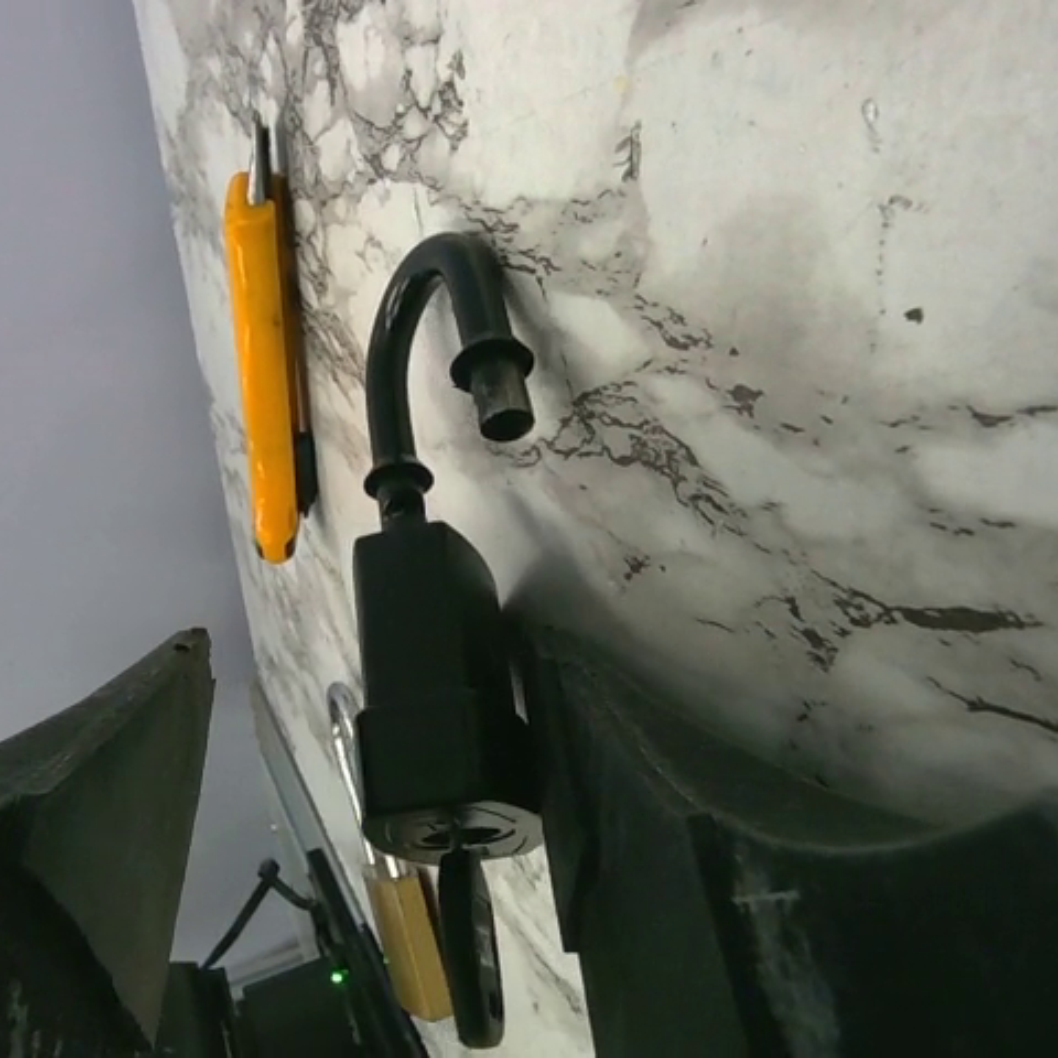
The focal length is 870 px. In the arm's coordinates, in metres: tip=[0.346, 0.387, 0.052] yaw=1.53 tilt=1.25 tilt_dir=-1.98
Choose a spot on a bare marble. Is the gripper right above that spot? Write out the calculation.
Bare marble: at (794, 230)
Where the gripper would land: (495, 620)
Error right in the image ≈ 0.044 m
Error up in the image ≈ 0.074 m
Image right, in the arm's axes = (cos(yaw), sin(yaw)) = (cos(1.53), sin(1.53)) = (0.041, 0.999)
Image up, in the arm's axes = (-sin(yaw), cos(yaw)) = (-0.999, 0.041)
Move = error right × image right + error up × image up = 0.044 × (0.041, 0.999) + 0.074 × (-0.999, 0.041) = (-0.072, 0.047) m
Goal = tip + move = (0.346, 0.387) + (-0.072, 0.047) = (0.274, 0.434) m
Length of the move = √((-0.072)² + 0.047²) = 0.086 m
Lined up (within 0.02 m)? 0.086 ≥ 0.02, so no
